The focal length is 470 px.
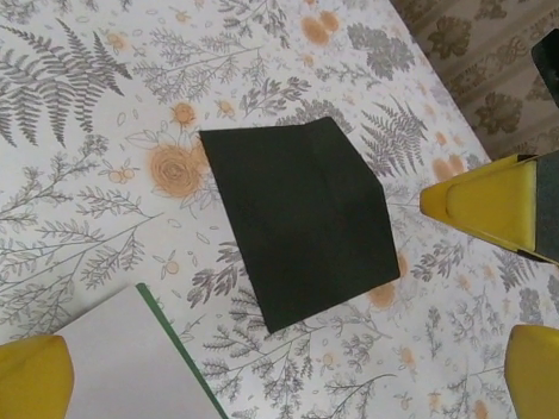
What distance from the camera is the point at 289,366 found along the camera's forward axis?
1.180 feet

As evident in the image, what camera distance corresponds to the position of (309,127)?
470 mm

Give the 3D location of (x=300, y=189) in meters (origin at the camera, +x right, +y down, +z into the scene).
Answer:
(0.020, -0.019, 0.431)

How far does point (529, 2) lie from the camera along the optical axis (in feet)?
2.045

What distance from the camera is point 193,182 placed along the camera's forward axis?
14.58 inches

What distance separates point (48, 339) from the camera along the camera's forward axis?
0.294 feet

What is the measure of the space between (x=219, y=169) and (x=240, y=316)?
0.396ft

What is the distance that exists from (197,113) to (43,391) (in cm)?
33.2

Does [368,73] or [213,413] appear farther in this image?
[368,73]

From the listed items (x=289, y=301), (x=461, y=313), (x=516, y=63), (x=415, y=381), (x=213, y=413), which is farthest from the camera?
(x=516, y=63)

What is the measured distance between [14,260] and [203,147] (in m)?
0.168

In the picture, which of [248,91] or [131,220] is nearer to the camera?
[131,220]

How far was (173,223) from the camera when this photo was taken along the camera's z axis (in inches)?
13.66

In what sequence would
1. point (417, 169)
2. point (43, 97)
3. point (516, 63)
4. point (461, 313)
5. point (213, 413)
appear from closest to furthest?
point (213, 413) < point (43, 97) < point (461, 313) < point (417, 169) < point (516, 63)

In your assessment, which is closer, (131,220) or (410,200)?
(131,220)

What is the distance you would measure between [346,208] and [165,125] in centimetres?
19.1

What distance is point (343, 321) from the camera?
0.406 meters

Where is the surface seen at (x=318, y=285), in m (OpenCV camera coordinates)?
(0.034, 0.064, 0.403)

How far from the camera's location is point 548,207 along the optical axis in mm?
177

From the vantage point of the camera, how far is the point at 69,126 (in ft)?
1.074

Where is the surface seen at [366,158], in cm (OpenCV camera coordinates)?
(9.6, -5.6, 51.0)

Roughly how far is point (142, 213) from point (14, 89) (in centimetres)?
12.2

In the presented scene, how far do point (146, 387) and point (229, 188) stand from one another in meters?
0.177
